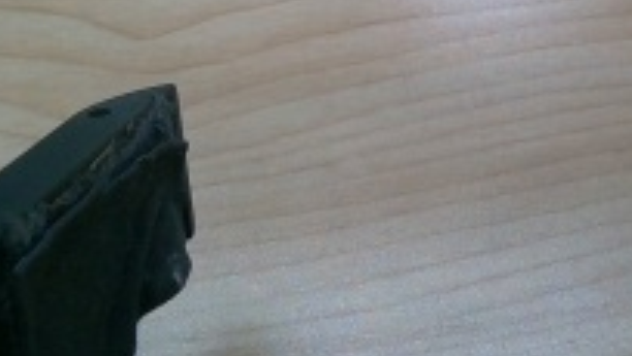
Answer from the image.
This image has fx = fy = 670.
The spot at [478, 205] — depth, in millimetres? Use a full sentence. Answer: Along the camera's viewing axis, the spot at [478, 205] is 127 millimetres out.
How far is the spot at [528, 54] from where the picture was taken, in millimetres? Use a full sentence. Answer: The camera sees the spot at [528, 54] at a depth of 147 millimetres.
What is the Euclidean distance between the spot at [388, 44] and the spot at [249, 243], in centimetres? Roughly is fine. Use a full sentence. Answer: In the real scene, the spot at [388, 44] and the spot at [249, 243] are separated by 6 centimetres, point to point.
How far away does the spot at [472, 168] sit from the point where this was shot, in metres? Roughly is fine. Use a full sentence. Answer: The distance from the camera to the spot at [472, 168] is 0.13 metres.
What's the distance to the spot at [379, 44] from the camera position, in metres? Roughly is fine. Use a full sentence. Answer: The z-distance from the camera to the spot at [379, 44] is 0.15 metres.
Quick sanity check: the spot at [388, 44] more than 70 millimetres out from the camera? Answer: Yes.
